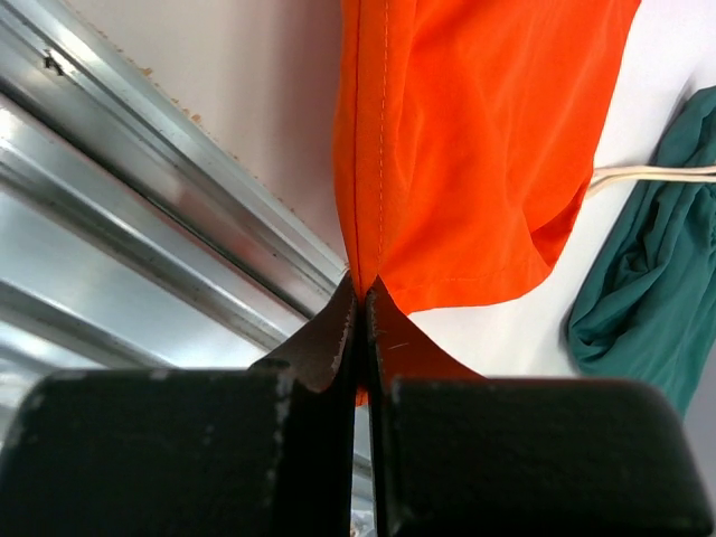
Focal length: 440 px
<question>Need the farther of the orange-red shorts @ (x=470, y=145) and pixel (x=238, y=159) from the camera.</question>
<answer>the orange-red shorts @ (x=470, y=145)</answer>
<question>Identify the one closer to the camera: pixel (x=67, y=486) or pixel (x=457, y=137).</question>
<answer>pixel (x=67, y=486)</answer>
<question>please estimate depth for pixel (x=420, y=151)
(Unit: cm)</question>
<answer>about 19.4 cm</answer>
<question>Does pixel (x=528, y=149) appear deeper in the image than pixel (x=679, y=342)? True or false?</question>
<answer>false</answer>
<question>Straight-line distance, pixel (x=238, y=159) to the orange-red shorts @ (x=470, y=145)? (Unit: cm)</question>
<answer>about 10.8 cm</answer>
<question>Camera-to-pixel (x=546, y=320) range? (Unit: cm)</question>
<answer>about 31.8 cm</answer>
<question>Next, the distance between pixel (x=67, y=486) and pixel (x=420, y=151). (Unit: cm)</question>
<answer>about 18.5 cm</answer>
